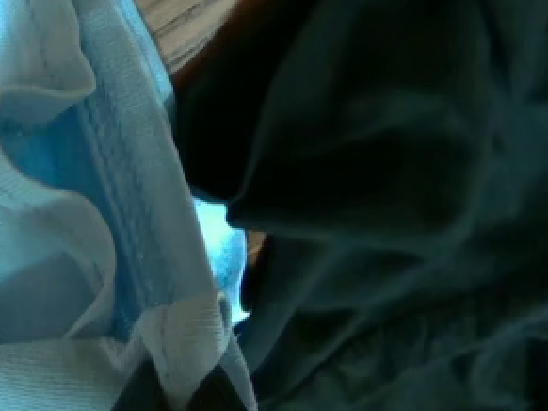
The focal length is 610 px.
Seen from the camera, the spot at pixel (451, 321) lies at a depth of 210 millimetres.
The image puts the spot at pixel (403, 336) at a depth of 215 millimetres.
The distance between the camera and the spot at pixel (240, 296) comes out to 195 millimetres.
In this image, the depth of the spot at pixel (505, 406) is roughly 255 millimetres.
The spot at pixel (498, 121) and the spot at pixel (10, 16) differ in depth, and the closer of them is the spot at pixel (10, 16).
